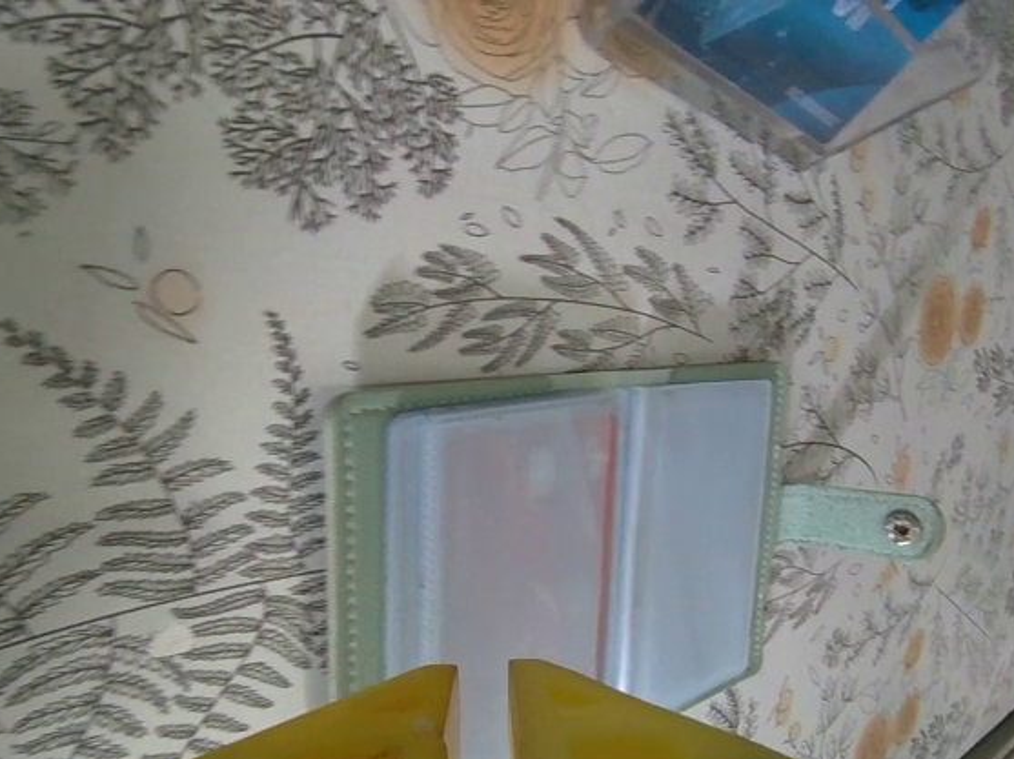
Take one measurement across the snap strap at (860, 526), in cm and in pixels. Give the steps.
Physical span ≈ 2.1 cm
Opposite edges: (858, 551), (865, 490)
Span in pixels = √((865 − 858)² + (551 − 490)²) = 61 px
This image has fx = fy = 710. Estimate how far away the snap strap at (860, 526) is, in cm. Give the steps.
Distance from the camera = focal length × physical span / span in pixels = 710 × 2.1 / 61 = 24.4 cm
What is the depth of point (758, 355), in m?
0.220
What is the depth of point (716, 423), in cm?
19.7
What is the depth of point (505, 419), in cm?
14.5
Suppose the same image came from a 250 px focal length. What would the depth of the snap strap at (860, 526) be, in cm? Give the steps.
Distance from the camera = focal length × physical span / span in pixels = 250 × 2.1 / 61 = 8.6 cm
